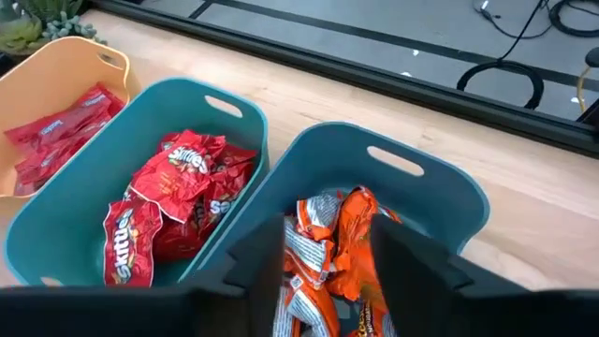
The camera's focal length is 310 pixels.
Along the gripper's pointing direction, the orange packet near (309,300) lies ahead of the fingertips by 7 cm.
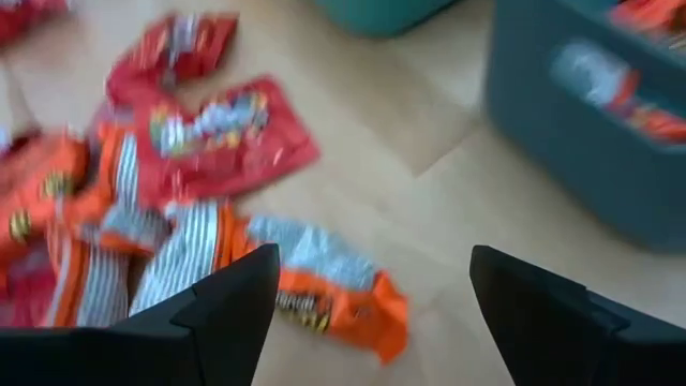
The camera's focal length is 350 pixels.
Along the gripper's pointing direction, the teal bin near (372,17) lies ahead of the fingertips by 12 cm.
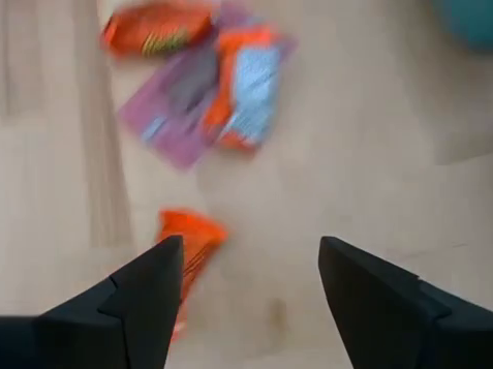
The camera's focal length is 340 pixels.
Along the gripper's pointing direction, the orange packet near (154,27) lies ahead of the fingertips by 14 cm.
